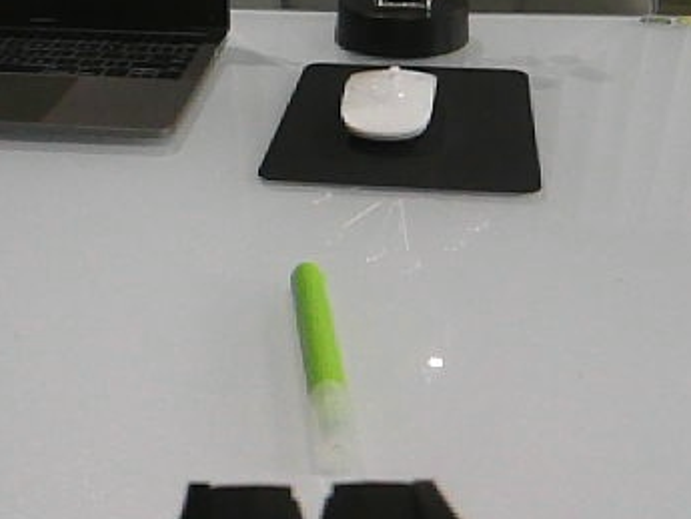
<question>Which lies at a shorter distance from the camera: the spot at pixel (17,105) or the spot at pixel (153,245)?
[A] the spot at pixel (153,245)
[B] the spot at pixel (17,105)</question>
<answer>A</answer>
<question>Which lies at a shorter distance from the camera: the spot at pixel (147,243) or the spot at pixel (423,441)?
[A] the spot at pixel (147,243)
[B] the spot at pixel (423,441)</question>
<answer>B</answer>
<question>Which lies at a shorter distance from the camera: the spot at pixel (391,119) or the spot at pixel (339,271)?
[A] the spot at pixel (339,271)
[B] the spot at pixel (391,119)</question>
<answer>A</answer>
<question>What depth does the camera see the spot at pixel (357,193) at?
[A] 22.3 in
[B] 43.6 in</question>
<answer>A</answer>
